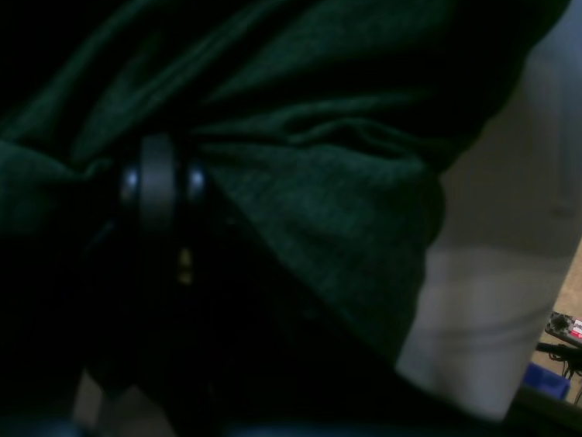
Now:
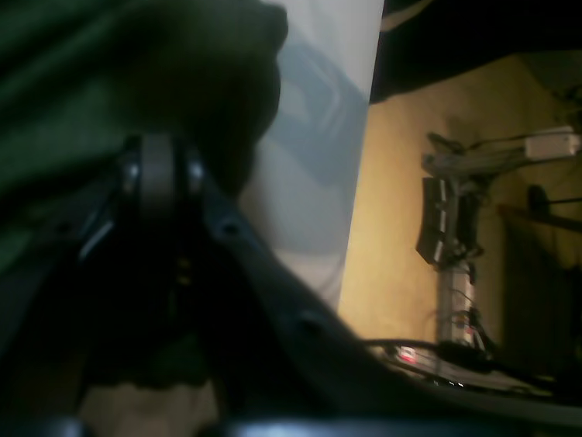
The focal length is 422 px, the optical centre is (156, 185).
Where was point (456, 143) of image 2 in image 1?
out of view
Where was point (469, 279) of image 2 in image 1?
out of view
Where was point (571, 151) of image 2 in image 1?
out of view
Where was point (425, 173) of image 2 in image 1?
out of view
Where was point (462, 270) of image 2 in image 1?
out of view
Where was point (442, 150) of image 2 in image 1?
out of view
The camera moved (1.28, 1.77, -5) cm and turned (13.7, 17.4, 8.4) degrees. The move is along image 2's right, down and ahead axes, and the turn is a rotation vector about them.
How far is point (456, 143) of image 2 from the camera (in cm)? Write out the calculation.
Same point in image 1: out of view, so can't triangulate
Depth by eye ≈ 214.3 cm
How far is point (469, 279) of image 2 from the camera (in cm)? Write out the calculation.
Same point in image 1: out of view, so can't triangulate
Depth by eye ≈ 182.7 cm
